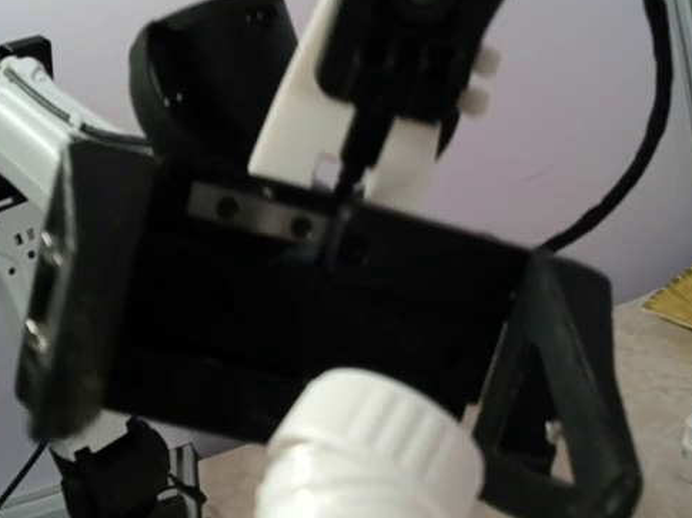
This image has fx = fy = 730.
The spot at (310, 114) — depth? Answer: About 19.2cm from the camera.
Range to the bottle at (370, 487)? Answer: The depth is 8.8cm.
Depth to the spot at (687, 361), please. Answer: It's 69.3cm away.
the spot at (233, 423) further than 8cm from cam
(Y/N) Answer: Y
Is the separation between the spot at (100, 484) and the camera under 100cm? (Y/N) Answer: Y
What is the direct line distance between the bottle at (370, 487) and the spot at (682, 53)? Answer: It comes to 92.4cm.
